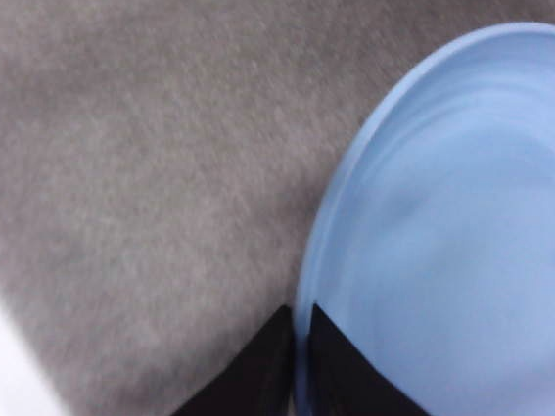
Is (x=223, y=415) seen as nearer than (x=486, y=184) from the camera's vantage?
Yes

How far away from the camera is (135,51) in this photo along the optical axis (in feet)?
0.512

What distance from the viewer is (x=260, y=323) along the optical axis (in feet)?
0.516

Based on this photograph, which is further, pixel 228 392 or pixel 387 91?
pixel 387 91

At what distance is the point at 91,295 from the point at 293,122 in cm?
9.1

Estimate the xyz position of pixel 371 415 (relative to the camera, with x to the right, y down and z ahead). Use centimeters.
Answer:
(1.5, 3.4, 7.1)

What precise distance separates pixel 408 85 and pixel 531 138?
0.061m

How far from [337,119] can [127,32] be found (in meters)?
0.079

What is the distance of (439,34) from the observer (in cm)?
17.5

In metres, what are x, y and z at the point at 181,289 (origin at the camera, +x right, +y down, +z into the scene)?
(-0.033, 0.028, 0.154)

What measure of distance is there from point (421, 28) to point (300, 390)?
0.468 ft

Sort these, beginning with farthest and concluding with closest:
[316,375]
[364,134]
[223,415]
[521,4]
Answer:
1. [521,4]
2. [364,134]
3. [316,375]
4. [223,415]

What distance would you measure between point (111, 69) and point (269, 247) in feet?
0.268

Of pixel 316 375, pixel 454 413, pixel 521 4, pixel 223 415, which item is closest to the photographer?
pixel 223 415

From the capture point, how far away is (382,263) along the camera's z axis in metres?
0.151

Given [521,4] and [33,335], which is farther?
[521,4]

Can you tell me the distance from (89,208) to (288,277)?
0.235 feet

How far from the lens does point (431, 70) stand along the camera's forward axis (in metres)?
0.139

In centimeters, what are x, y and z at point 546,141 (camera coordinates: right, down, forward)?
(10.2, -2.5, 16.4)

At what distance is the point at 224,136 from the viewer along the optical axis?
15.8 cm

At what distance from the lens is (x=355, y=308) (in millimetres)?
147

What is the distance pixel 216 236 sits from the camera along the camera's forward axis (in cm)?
15.6

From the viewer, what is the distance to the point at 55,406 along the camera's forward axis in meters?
0.146
